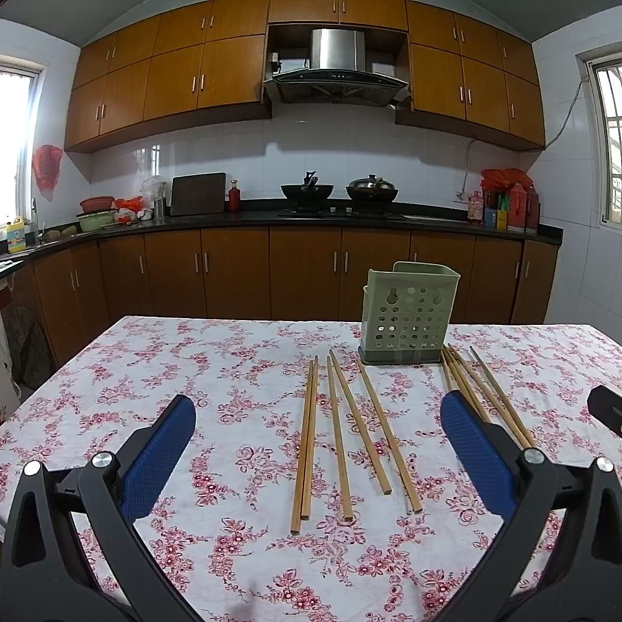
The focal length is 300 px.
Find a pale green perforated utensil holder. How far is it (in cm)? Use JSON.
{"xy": [408, 303], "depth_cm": 39.4}
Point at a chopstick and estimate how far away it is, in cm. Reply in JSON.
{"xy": [410, 489], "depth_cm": 21.9}
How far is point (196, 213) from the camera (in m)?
1.884
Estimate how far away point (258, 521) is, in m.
0.191
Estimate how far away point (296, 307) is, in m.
1.643
